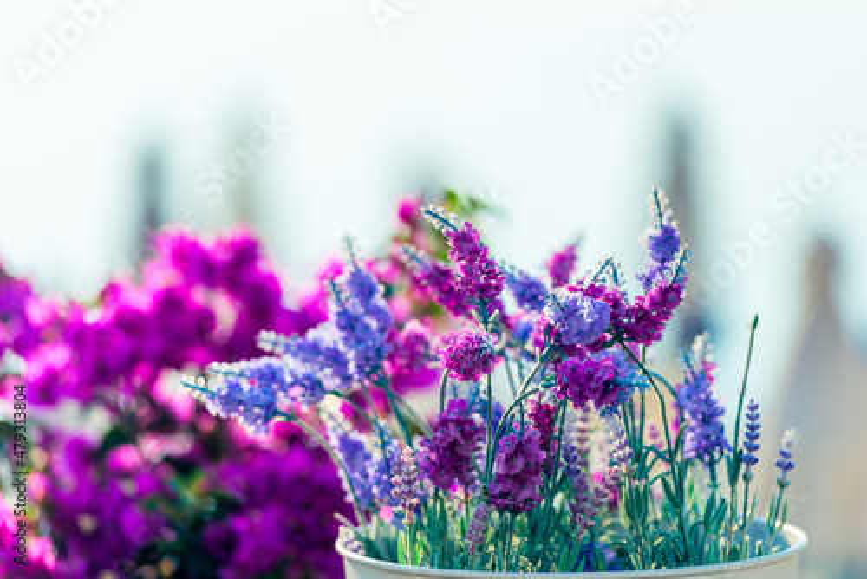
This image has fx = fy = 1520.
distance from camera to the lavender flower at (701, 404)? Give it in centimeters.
89.8 cm
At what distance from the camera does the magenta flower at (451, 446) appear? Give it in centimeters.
83.2 cm
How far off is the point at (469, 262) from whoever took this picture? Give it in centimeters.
82.3 cm
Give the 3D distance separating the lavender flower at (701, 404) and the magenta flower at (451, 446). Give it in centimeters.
16.3 cm
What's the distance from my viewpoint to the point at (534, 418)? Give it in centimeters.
85.7 cm
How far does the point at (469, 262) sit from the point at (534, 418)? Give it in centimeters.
10.1 cm
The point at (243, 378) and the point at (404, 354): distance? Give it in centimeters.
11.5 cm
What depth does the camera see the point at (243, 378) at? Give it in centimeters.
90.6 cm
